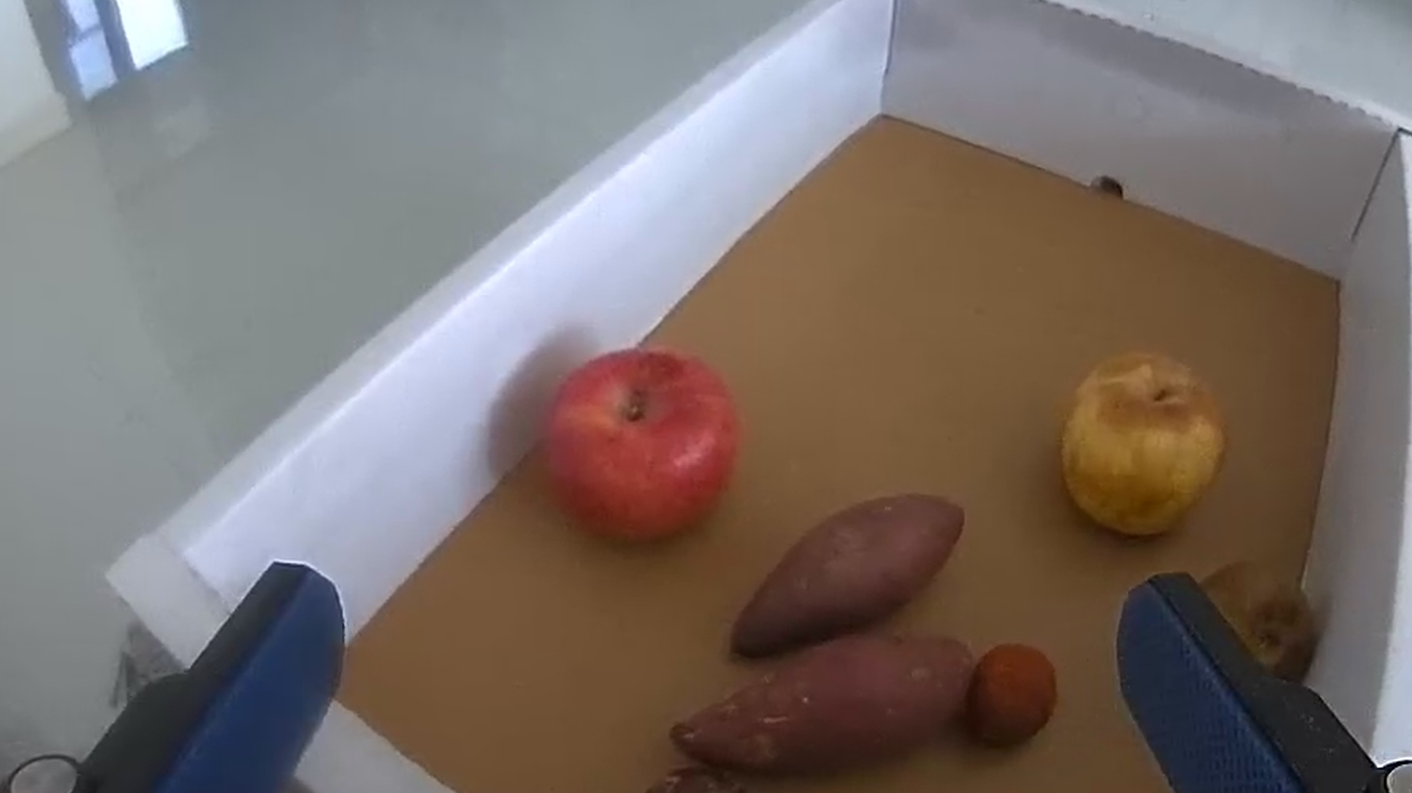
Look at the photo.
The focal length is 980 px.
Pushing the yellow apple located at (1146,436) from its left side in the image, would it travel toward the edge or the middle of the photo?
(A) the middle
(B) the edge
(B)
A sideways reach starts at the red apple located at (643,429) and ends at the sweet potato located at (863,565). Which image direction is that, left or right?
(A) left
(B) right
(B)
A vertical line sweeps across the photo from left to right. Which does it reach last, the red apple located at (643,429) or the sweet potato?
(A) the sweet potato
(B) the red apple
(A)
